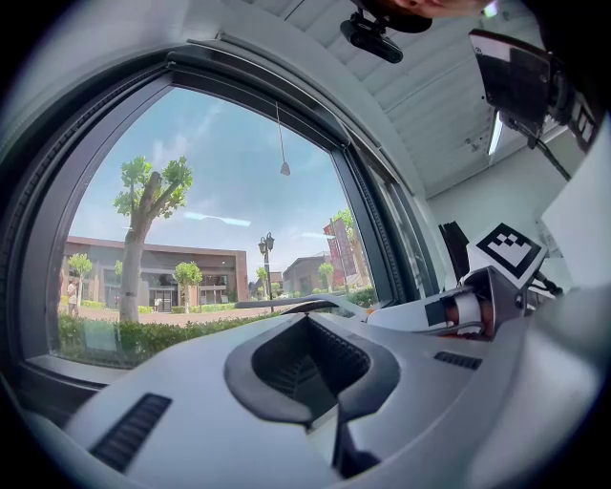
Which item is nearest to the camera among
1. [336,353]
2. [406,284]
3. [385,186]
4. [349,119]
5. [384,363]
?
[384,363]

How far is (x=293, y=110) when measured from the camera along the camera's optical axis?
0.436 metres

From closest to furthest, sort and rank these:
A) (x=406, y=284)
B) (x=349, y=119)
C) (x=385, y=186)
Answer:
(x=406, y=284), (x=349, y=119), (x=385, y=186)

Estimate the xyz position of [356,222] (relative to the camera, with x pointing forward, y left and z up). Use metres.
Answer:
(0.553, -0.207, 0.085)

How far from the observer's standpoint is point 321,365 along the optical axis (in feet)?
0.279

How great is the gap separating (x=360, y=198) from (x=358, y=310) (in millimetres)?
497

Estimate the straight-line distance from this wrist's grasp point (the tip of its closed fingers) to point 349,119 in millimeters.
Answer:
1590

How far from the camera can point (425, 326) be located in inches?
3.57

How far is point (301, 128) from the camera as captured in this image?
517 mm

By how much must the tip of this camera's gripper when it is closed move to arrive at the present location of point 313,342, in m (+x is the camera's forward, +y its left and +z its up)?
(-0.017, 0.002, -0.019)

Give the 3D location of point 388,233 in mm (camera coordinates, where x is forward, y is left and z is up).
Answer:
(488, -307, 36)

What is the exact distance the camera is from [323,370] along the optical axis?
0.271ft

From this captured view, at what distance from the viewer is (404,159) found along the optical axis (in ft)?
5.680

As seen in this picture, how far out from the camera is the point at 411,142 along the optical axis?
1.512m

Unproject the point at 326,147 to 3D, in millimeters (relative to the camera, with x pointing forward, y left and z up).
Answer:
(645, -107, 484)

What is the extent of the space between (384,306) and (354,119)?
1.569 meters

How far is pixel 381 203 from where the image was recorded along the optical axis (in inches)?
20.46

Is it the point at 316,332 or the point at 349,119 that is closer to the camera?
the point at 316,332

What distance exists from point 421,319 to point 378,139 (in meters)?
1.919

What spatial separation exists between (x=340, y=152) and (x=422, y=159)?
7.488ft

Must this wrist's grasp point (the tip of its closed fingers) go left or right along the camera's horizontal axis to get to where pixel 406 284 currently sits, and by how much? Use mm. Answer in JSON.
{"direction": "right", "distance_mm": 340}

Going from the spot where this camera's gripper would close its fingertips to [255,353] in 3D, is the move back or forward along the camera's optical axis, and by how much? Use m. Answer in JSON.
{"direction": "back", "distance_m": 0.053}

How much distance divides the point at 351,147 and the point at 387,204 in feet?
1.163

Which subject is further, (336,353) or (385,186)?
(385,186)

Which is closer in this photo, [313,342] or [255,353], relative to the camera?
[255,353]

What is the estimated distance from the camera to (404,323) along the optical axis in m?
0.106

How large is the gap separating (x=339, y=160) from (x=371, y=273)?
1.773 feet
